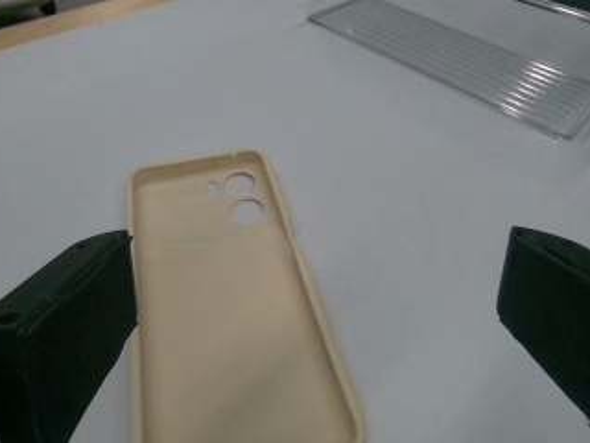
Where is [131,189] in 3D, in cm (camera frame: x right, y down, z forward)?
(-9.4, -1.9, 22.5)

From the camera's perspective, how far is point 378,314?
184 millimetres

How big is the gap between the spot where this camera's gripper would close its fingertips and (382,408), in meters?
0.084

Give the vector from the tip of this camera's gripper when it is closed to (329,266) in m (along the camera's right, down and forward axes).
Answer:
(0.013, 0.015, 0.086)

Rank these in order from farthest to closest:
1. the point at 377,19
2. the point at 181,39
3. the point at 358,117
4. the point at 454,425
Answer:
the point at 377,19 > the point at 181,39 > the point at 358,117 > the point at 454,425

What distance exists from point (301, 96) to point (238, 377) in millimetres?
208

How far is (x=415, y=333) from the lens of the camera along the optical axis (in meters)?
0.179

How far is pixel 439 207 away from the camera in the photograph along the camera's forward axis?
23.0 cm

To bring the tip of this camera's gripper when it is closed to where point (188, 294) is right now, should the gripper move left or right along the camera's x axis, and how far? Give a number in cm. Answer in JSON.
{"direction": "left", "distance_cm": 5.4}

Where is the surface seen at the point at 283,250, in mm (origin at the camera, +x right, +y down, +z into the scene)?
(-6, 15, 204)

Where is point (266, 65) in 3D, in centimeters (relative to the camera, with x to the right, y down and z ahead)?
(-2.4, -12.7, 32.6)

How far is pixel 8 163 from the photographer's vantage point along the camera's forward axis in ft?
0.770

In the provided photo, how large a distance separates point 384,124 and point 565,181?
0.115 metres

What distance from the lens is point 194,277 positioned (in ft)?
0.626

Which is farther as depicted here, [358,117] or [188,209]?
[358,117]

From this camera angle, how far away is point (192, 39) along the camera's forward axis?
351 mm

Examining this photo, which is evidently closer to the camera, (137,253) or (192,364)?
(192,364)

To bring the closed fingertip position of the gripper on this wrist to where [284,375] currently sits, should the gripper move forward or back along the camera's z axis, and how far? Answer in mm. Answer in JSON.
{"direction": "forward", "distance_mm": 49}

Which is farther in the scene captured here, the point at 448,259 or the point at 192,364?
the point at 448,259

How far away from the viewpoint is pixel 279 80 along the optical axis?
0.311 meters

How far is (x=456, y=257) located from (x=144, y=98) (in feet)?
0.767

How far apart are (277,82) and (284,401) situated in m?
0.235

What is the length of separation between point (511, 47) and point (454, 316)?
295mm

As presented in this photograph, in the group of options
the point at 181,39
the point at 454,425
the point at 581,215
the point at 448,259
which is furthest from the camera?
the point at 181,39

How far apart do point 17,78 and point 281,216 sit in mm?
245

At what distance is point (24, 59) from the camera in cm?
31.5

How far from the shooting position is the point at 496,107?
0.987 ft
